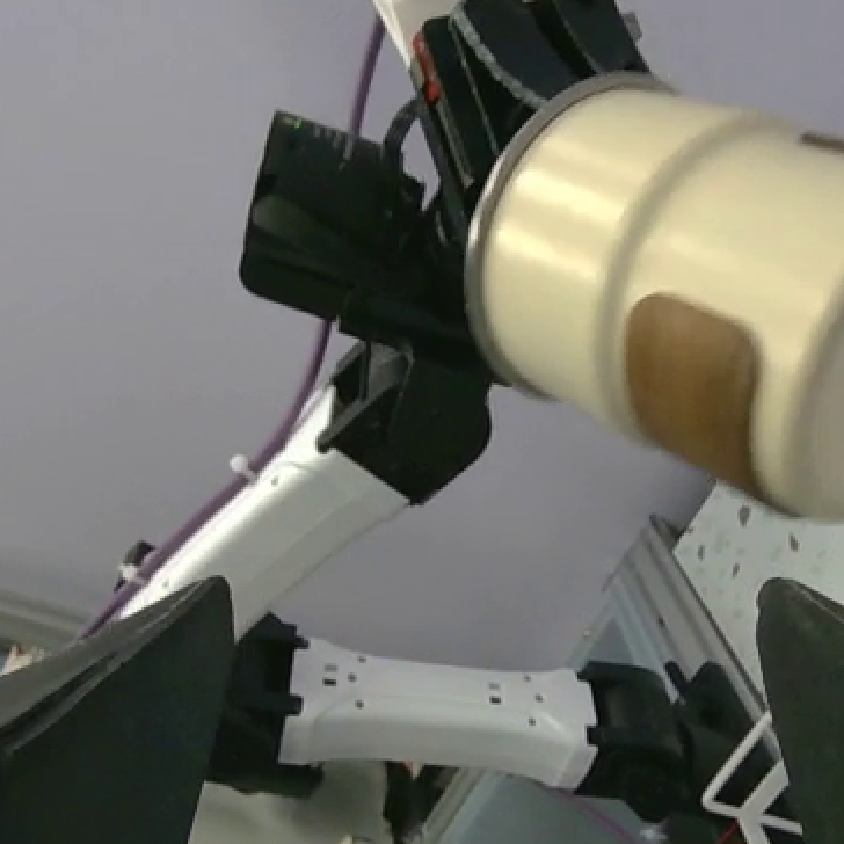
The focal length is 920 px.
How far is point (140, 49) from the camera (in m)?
0.62
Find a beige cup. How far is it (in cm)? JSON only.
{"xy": [770, 297], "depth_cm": 14.4}
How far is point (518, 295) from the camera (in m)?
0.18
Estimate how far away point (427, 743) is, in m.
0.55
